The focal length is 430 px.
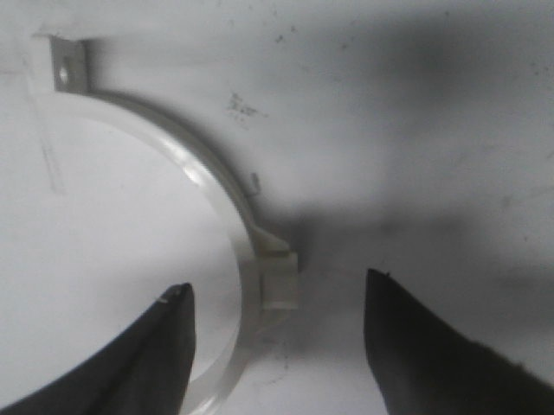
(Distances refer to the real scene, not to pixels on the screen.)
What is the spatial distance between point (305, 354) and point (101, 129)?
10.6 cm

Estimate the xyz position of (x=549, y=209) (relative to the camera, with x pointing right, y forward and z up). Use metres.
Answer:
(0.092, 0.144, -0.004)

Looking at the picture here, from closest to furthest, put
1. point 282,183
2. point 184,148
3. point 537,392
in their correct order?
point 537,392 → point 184,148 → point 282,183

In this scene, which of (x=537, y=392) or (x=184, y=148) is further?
(x=184, y=148)

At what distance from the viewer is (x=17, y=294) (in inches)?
6.08

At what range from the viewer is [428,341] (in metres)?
0.08

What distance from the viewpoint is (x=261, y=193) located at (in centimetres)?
14.5

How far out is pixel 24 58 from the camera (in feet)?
0.46

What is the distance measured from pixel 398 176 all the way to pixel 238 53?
66 millimetres

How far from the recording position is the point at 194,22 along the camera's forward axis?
0.14 meters

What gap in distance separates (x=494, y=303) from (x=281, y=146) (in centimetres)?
9.2

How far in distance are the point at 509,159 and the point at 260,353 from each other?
0.355 ft

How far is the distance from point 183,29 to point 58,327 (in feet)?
0.37

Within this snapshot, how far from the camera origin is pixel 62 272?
0.15 meters

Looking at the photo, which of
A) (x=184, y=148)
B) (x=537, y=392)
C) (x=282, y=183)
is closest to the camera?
(x=537, y=392)

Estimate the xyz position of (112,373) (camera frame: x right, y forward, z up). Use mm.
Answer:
(-28, 73, -30)

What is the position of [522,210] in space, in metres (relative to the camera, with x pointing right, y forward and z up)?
(0.083, 0.144, -0.004)

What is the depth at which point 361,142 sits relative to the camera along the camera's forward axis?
0.462ft

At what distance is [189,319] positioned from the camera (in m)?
0.11

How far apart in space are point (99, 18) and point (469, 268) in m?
0.15

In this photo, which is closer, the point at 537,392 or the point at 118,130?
the point at 537,392

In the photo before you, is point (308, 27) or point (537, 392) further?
point (308, 27)

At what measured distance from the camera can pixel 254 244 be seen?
135 mm
